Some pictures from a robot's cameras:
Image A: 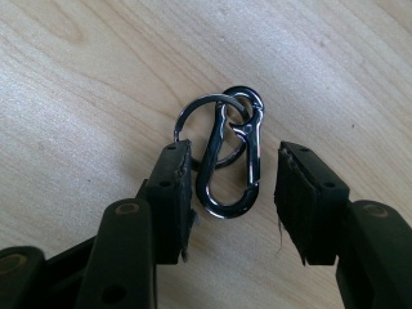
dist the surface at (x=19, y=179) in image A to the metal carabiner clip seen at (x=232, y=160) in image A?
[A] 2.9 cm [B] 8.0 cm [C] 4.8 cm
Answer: [B] 8.0 cm
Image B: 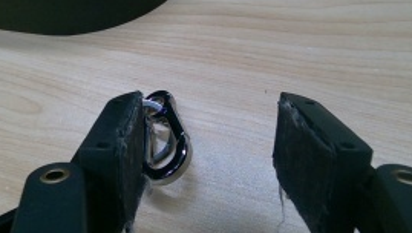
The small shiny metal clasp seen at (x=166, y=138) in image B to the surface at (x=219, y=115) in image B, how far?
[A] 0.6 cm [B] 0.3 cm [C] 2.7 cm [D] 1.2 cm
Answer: [C] 2.7 cm
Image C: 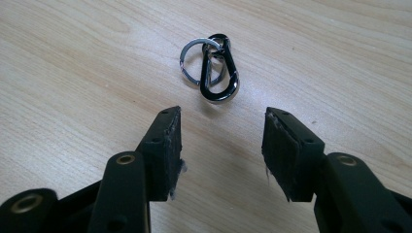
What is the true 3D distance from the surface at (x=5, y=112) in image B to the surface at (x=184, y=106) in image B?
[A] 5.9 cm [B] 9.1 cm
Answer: [B] 9.1 cm
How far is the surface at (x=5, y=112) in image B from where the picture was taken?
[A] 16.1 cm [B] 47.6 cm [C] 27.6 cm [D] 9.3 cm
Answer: [A] 16.1 cm
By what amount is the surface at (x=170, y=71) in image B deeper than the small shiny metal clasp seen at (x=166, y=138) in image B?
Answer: 2.4 cm
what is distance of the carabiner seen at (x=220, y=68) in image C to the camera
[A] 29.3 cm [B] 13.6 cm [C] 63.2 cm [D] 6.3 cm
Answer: [B] 13.6 cm
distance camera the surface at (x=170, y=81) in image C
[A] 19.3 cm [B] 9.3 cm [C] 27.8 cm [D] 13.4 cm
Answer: [D] 13.4 cm
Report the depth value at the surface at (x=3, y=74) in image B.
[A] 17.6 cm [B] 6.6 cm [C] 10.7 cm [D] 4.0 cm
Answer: [A] 17.6 cm
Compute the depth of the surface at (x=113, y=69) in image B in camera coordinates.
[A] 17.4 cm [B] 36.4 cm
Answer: [A] 17.4 cm
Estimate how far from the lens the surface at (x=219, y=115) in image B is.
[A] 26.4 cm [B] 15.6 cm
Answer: [B] 15.6 cm
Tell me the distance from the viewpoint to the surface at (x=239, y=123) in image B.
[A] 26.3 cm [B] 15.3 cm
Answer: [B] 15.3 cm
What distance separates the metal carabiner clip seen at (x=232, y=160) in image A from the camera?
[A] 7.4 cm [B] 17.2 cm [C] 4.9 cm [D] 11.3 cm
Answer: [D] 11.3 cm
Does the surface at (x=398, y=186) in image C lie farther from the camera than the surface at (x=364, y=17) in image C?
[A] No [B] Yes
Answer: [A] No
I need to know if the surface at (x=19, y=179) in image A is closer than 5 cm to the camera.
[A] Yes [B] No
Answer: [B] No
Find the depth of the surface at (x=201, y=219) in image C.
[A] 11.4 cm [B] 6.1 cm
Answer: [A] 11.4 cm
